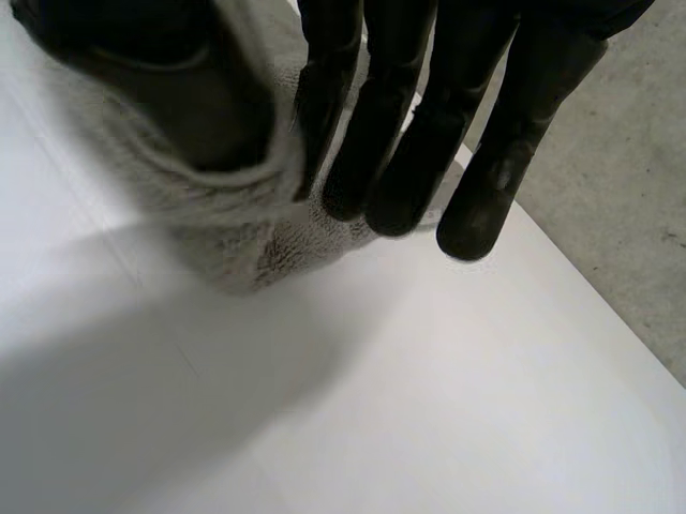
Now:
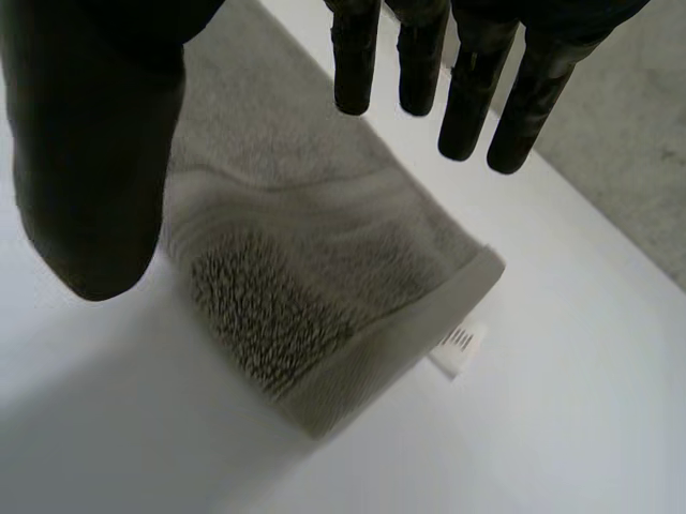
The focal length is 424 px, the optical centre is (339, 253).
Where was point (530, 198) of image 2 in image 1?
[523, 273]
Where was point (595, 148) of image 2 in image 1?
[593, 220]
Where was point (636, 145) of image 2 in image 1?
[636, 222]
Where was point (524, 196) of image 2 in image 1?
[518, 271]
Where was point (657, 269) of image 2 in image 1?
[650, 353]
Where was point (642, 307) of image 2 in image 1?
[636, 401]
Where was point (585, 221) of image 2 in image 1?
[579, 298]
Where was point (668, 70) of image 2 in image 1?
[674, 149]
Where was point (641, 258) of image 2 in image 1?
[634, 341]
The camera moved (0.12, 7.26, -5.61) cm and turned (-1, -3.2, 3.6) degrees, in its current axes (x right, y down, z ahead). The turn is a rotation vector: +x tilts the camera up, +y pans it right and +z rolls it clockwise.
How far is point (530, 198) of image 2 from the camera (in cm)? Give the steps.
Same point in image 1: (523, 273)
Lens distortion: small
Without the rotation = (523, 273) rotated by (1, 3.2, -3.6) degrees = (552, 253)
Parallax in y = 253 - 198 = 55 px
Pixels from centre = 253 - 253 = 0 px
Depth = (focal length * move down - pixels from centre * move ahead) / parallax = (424 * 7.26 - 0 * (-5.61)) / 55 = (3078.24 - 0) / 55 = 3078.24 / 55 = 56.0 cm
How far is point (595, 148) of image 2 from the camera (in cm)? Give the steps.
Same point in image 1: (593, 220)
Lens distortion: small
Without the rotation = (593, 220) rotated by (1, 3.2, -3.6) degrees = (624, 194)
Parallax in y = 194 - 148 = 46 px
Pixels from centre = 194 - 253 = -59 px
Depth = (focal length * move down - pixels from centre * move ahead) / parallax = (424 * 7.26 - (-59) * (-5.61)) / 46 = (3078.24 - 330.99) / 46 = 2747.25 / 46 = 59.7 cm
